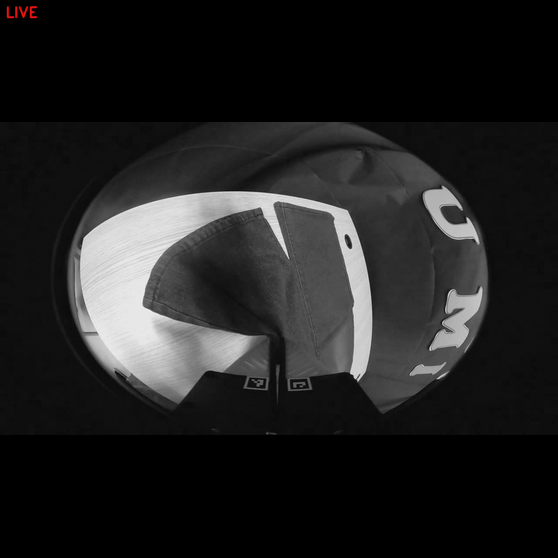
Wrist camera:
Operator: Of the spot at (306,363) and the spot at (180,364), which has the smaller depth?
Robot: The spot at (306,363) sits closer.
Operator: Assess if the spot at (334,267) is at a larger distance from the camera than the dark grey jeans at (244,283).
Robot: yes
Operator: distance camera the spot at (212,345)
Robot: 14.7 cm from the camera.
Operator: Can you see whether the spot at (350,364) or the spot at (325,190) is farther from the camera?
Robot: I think the spot at (325,190).
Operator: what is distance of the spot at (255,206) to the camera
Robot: The spot at (255,206) sits about 20.7 cm away.
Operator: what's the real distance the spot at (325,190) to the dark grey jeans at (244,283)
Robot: Approximately 72.4 cm.
